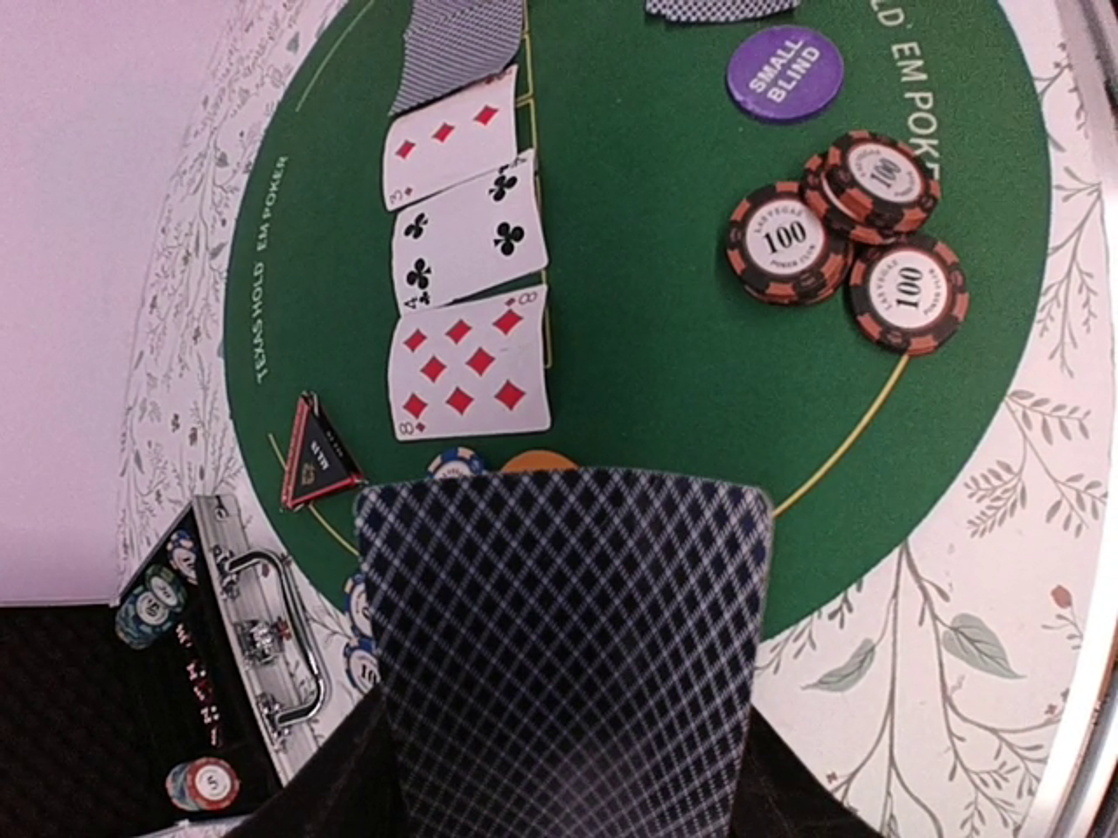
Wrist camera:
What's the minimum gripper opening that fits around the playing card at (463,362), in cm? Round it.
Approximately 6 cm

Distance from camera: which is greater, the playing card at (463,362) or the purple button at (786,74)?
The playing card

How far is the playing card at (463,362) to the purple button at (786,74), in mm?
Approximately 177 mm

